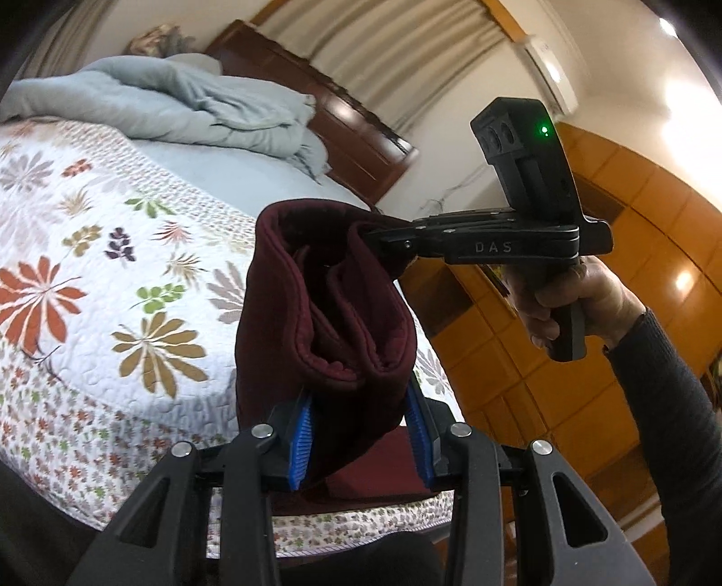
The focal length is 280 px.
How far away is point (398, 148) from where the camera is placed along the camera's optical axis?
6.020ft

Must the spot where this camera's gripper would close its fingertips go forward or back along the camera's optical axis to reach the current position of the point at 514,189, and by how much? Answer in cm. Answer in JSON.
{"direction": "forward", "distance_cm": 4.1}

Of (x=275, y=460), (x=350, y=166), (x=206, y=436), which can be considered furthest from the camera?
(x=350, y=166)

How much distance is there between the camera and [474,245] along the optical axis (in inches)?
5.83

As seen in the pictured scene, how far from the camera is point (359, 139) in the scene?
1.72 m

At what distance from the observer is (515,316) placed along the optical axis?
161.3cm

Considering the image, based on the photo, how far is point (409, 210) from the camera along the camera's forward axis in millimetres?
2280

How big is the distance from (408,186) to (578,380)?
74.44 inches

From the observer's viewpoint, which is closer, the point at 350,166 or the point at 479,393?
the point at 479,393

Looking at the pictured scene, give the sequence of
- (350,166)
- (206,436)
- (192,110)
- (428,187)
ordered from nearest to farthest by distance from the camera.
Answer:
(206,436) < (192,110) < (350,166) < (428,187)

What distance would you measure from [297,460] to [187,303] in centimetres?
40.8

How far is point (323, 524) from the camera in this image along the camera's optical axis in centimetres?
28.4

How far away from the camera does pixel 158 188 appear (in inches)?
19.41

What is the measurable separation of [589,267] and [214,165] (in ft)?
3.36

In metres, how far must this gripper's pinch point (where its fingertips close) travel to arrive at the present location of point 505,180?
0.18

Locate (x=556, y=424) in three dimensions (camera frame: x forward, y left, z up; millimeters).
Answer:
(1127, -1061, -637)

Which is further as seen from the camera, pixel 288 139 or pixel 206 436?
pixel 288 139

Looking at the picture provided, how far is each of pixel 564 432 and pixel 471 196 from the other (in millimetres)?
2091

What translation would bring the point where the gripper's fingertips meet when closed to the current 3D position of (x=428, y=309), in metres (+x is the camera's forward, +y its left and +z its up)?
(2.195, -0.574, 0.013)

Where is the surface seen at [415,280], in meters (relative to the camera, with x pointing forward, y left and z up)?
(2.482, -0.495, 0.243)

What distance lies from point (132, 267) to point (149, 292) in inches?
2.47

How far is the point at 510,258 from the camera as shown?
144 millimetres

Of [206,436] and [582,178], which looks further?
[582,178]

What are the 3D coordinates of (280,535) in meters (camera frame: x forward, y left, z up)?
(0.240, 0.097, -0.276)

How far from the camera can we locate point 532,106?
11.3 centimetres

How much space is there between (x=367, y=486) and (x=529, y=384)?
1.41 m

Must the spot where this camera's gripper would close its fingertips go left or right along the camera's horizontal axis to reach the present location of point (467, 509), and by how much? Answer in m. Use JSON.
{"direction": "right", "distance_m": 0.024}
